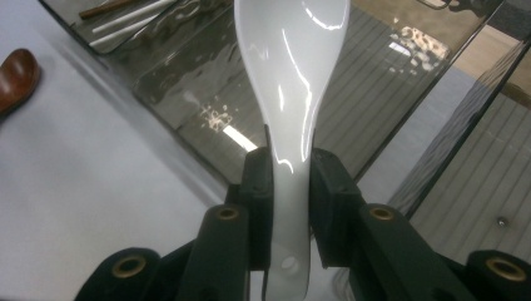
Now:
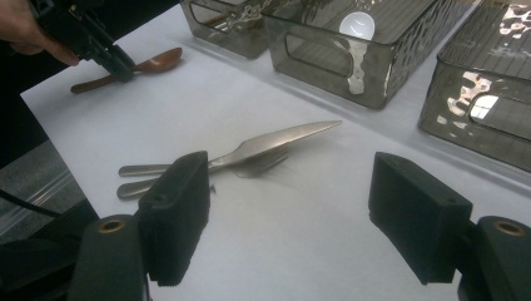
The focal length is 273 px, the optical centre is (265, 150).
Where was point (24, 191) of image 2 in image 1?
out of view
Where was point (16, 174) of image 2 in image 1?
out of view
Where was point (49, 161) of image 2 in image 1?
out of view
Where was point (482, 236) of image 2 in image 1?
on the gripper
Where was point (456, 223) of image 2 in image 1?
on the gripper
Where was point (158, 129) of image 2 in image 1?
out of view
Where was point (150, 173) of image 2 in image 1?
out of view
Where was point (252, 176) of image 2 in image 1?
out of view
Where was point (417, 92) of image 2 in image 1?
hidden
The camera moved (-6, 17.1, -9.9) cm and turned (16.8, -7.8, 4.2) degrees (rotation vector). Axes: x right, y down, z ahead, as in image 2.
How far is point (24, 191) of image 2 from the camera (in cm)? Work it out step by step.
Match in image 1: out of view, so can't triangulate
Estimated depth ≈ 118.1 cm
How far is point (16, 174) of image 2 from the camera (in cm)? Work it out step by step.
Match in image 1: out of view, so can't triangulate
Estimated depth ≈ 124.6 cm
